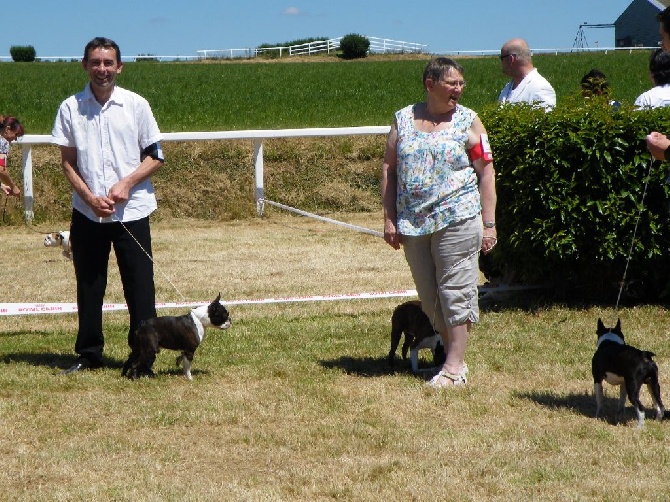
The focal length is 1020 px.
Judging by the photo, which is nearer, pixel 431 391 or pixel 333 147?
pixel 431 391

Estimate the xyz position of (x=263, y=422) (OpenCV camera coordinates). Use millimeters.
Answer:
(-410, 983, 5840)

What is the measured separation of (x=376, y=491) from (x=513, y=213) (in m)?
4.61

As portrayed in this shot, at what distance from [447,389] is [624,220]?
286 centimetres

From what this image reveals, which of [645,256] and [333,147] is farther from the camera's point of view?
[333,147]

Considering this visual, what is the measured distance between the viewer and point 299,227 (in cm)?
1497

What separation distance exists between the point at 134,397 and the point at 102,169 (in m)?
1.53

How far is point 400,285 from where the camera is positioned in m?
10.5

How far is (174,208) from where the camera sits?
16.4 m

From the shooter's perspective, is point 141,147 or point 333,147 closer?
point 141,147

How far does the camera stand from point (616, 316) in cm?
859

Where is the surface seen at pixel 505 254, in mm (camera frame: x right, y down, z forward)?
(1517, 31, 9070)

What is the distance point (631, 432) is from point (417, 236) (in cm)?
173

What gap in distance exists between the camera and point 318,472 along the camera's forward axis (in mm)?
4926

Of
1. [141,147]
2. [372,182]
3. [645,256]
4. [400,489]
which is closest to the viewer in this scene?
[400,489]

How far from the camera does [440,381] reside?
648 cm

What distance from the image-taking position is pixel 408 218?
6320 millimetres

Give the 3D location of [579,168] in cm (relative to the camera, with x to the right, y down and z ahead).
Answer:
(206, -69, 857)

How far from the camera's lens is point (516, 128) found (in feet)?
28.7

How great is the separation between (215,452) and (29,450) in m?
0.99

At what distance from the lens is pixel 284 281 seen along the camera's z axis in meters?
10.8

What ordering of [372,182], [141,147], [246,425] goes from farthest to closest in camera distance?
[372,182] > [141,147] > [246,425]

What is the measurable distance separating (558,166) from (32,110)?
2056 centimetres
